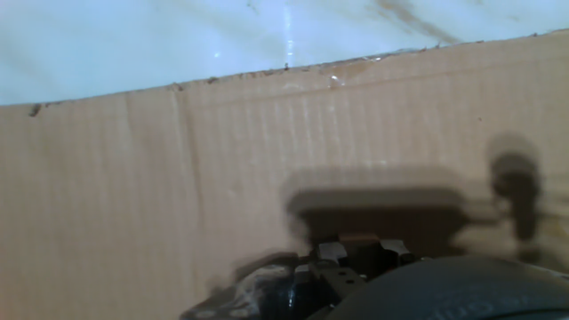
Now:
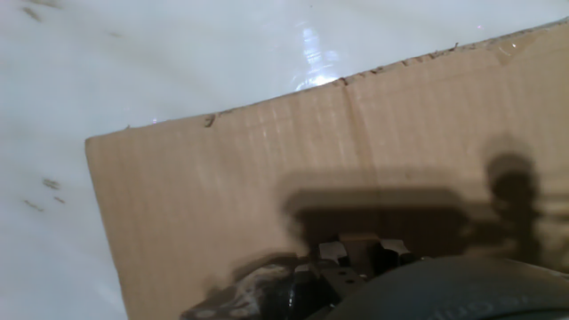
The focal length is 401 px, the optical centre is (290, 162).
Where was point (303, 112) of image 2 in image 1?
[135, 112]
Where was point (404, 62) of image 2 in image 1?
[239, 76]
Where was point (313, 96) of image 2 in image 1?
[145, 97]
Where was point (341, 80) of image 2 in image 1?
[176, 85]
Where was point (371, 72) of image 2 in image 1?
[205, 81]
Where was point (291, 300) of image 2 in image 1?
moved
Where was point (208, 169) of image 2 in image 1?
[31, 159]
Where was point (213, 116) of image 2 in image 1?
[39, 106]
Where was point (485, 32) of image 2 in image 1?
[321, 55]
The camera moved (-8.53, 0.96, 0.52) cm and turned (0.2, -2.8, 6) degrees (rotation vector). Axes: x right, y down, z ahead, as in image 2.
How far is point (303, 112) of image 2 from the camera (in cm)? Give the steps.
Same point in image 1: (135, 112)
Lens distortion: small
Without the rotation = (135, 112) rotated by (-0.2, 2.8, -6) degrees = (153, 129)
Disparity in x = 153 - 303 = -150 px
Pixels from centre = 153 - 290 = -137 px
Depth = (focal length × move right - pixels from centre × move ahead) / disparity = (401 × (-8.53) - (-137) × 0.52) / (-150) = (-3420.53 - (-71.24)) / (-150) = -3349.29 / (-150) = 22.3 cm
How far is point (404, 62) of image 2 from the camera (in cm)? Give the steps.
Same point in image 1: (239, 76)
Lens distortion: small
Without the rotation = (239, 76) rotated by (-0.2, 2.8, -6) degrees = (250, 83)
Disparity in x = 250 - 404 = -154 px
Pixels from centre = 250 - 290 = -40 px
Depth = (focal length × move right - pixels from centre × move ahead) / disparity = (401 × (-8.53) - (-40) × 0.52) / (-154) = (-3420.53 - (-20.8)) / (-154) = -3399.73 / (-154) = 22.1 cm
